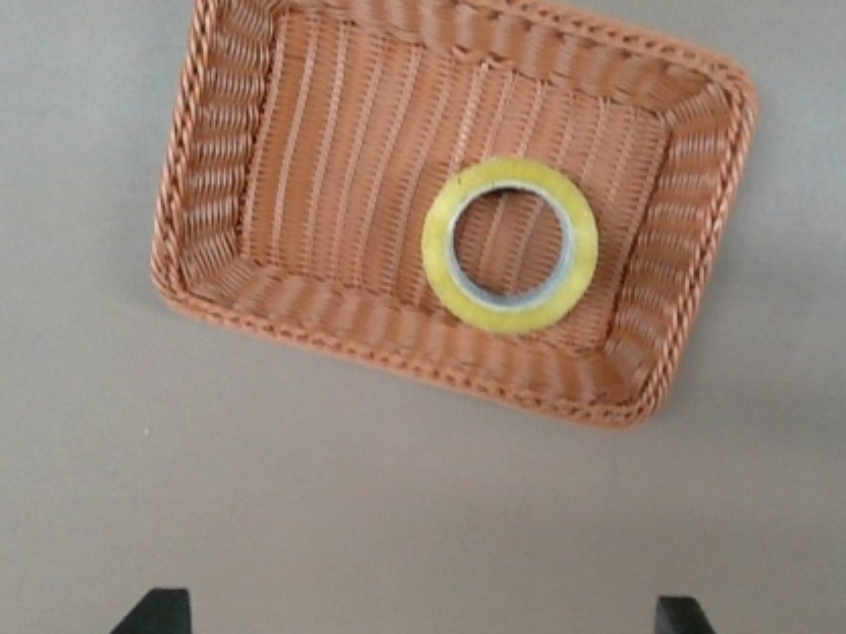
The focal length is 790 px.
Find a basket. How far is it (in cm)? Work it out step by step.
Position in the image: (204, 151)
Edge pixels: (178, 100), (716, 251)
Apparent size = sqrt((716 - 178)^2 + (251 - 100)^2) = 559 px
True size ≈ 34.6 cm
Distance from the camera = focal length * true size / apparent size = 790 * 34.6 / 559 = 48.9 cm
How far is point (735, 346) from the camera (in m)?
0.579
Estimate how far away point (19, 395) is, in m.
0.574
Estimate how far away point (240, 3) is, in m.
0.484
